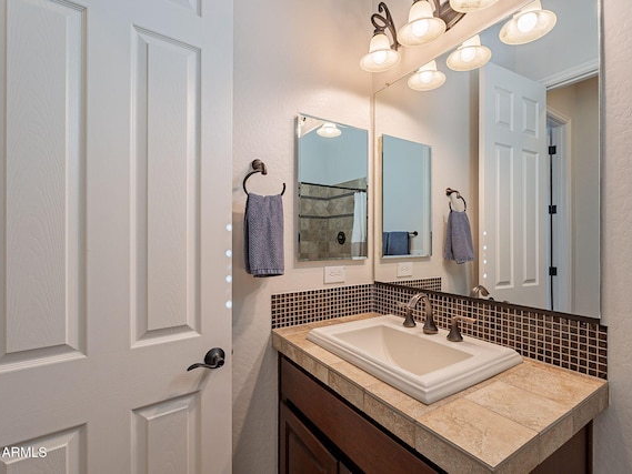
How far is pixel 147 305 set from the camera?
0.95 meters

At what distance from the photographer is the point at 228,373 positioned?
1092mm

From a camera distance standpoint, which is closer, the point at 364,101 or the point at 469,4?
the point at 469,4

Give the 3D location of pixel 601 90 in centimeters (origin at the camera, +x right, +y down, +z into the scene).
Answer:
(82, -42, 87)

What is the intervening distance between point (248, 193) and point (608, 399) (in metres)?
1.32

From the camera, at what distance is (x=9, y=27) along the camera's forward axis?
0.77 metres

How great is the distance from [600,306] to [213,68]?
1.41 m

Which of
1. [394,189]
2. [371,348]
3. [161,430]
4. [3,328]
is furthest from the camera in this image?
[394,189]

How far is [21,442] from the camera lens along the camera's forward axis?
0.79 metres

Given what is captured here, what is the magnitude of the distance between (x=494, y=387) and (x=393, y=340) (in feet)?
1.64

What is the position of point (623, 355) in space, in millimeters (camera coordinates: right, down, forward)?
(833, 321, 819)

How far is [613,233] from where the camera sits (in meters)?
0.84

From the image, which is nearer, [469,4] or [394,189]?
[469,4]

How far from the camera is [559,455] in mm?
770

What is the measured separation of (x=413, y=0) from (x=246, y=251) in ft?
4.52

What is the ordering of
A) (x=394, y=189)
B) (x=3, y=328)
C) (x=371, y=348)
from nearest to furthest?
(x=3, y=328) < (x=371, y=348) < (x=394, y=189)

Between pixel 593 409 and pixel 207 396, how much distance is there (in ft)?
3.71

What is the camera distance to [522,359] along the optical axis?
1020 mm

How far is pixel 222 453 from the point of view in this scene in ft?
3.55

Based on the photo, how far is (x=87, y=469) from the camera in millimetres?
861

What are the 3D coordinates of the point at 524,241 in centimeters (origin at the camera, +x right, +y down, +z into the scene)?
(75, 2, 109)

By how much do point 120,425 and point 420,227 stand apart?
1374mm
